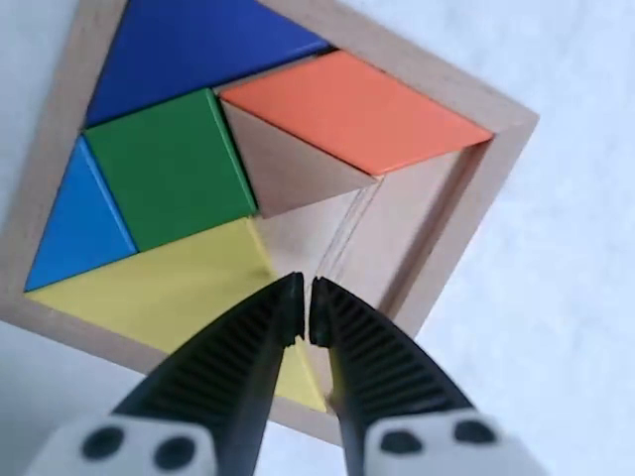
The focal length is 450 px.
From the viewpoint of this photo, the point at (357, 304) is 116 millimeters away.
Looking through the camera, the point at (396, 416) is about 83 millimeters away.
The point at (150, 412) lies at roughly 82 millimeters from the camera.
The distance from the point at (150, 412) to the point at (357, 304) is 55 millimeters.
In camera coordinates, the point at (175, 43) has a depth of 119 millimeters.
